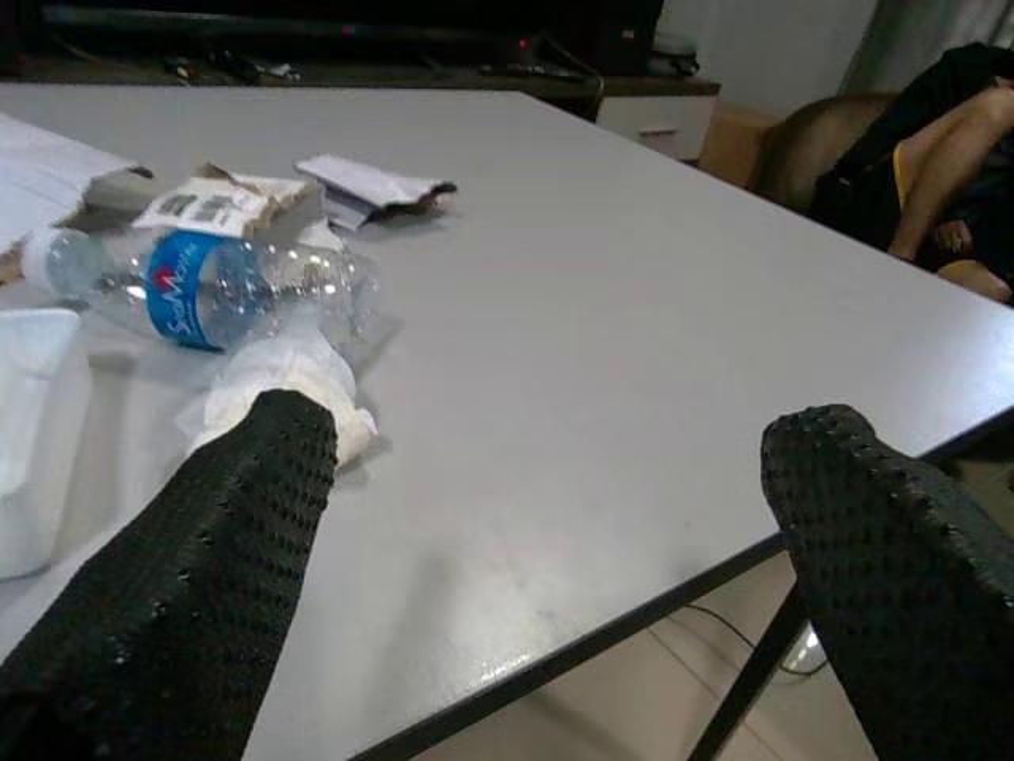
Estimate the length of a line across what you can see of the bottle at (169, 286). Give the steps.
Actual span: about 15.3 cm
Edges: (23, 268), (370, 312)
Span in pixels = sqrt((370 - 23)^2 + (312 - 268)^2) = 350 px
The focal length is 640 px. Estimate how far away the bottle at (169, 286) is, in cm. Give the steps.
Depth = focal length * actual span / span in pixels = 640 * 15.3 / 350 = 28.0 cm
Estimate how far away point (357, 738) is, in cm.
16.0
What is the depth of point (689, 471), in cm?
25.9
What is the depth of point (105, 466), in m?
0.222
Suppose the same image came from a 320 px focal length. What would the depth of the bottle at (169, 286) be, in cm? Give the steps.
Depth = focal length * actual span / span in pixels = 320 * 15.3 / 350 = 14.0 cm
